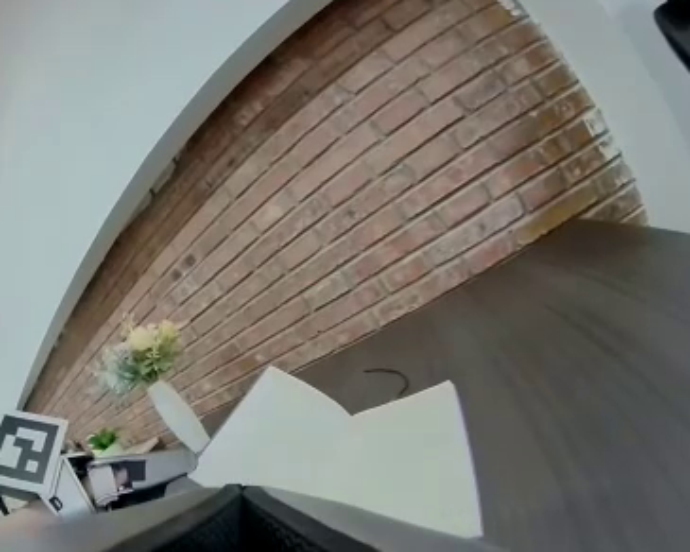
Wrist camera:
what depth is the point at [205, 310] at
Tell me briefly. Roughly 77.1 centimetres.
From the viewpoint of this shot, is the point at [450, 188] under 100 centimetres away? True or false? True.
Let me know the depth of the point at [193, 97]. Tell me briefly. Approximately 53.9 centimetres.
